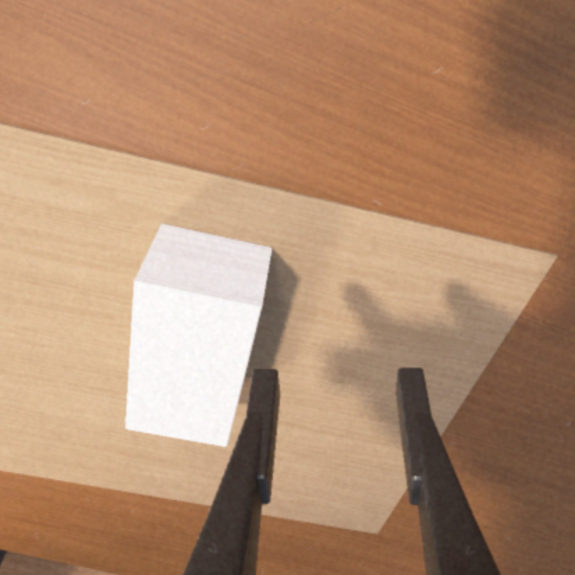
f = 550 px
### Does the block at [192, 333] fall at a range of less than 0.4 meters from the camera?
a) Yes
b) No
a) Yes

### Does point [263, 572] fall at a range of less than 0.8 meters from the camera?
a) Yes
b) No
a) Yes

### Does point [422, 288] fall at a range of less than 0.44 meters from the camera?
a) No
b) Yes
b) Yes

### Does point [521, 497] fall at a range of less than 0.5 meters from the camera?
a) No
b) Yes
b) Yes

### Does point [105, 553] fall at a range of less than 0.6 meters from the camera?
a) Yes
b) No
a) Yes

### Does point [46, 362] fall at a range of less than 0.12 meters from the camera?
a) Yes
b) No
b) No

### How much distance separates the camera from point [270, 31]?
a) 0.664 meters
b) 0.175 meters
c) 1.295 meters
d) 0.341 meters
b) 0.175 meters

